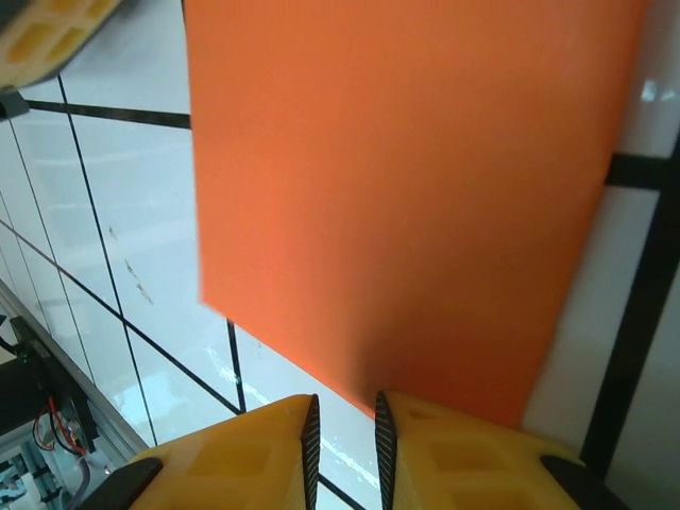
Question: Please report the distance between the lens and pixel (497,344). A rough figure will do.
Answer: about 3 in

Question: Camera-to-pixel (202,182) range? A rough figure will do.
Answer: about 5 in

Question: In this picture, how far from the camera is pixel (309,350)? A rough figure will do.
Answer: about 4 in

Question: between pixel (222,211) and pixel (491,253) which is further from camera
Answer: pixel (222,211)

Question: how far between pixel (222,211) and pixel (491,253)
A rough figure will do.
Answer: about 3 in

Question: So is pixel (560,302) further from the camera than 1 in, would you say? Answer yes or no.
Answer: yes

